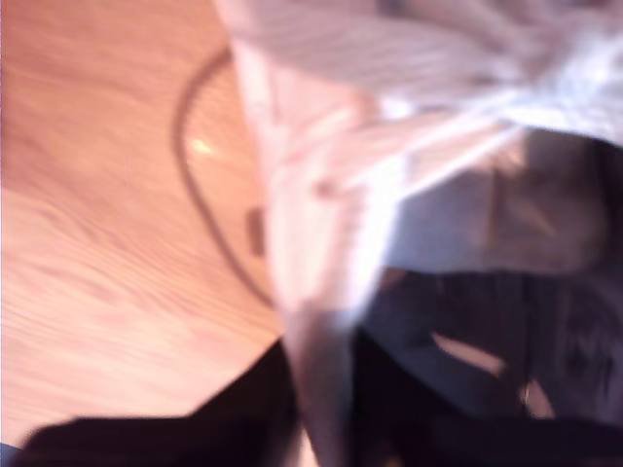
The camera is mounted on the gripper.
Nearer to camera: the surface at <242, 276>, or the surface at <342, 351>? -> The surface at <342, 351>
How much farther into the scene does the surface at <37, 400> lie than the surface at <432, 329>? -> 4.6 cm
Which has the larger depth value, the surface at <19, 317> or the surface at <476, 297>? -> The surface at <19, 317>
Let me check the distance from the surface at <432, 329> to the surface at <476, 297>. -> 2.0 cm
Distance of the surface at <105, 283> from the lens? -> 18.8 cm
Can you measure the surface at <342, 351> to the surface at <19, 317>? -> 16.6 cm
